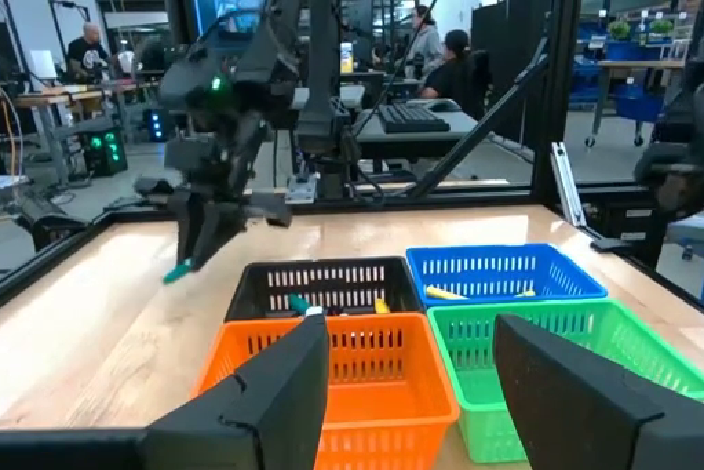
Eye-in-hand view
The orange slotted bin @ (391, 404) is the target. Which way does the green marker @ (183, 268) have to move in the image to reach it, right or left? Right
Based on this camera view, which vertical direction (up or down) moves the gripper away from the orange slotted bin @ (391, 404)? Up
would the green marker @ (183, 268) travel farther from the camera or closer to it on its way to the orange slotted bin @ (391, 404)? Closer
